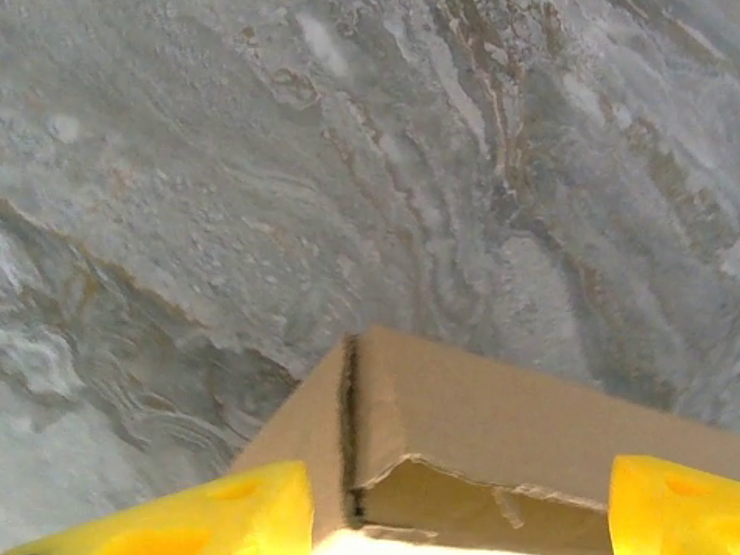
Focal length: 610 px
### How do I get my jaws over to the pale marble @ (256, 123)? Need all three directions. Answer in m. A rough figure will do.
Go 0.09 meters left, 0.01 meters up and 0.20 meters forward.

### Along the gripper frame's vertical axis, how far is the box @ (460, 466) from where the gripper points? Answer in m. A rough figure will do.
The TCP, moving up or down in gripper coordinates to center on the box @ (460, 466), needs to go 0.03 meters down.

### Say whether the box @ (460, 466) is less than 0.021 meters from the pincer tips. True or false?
false

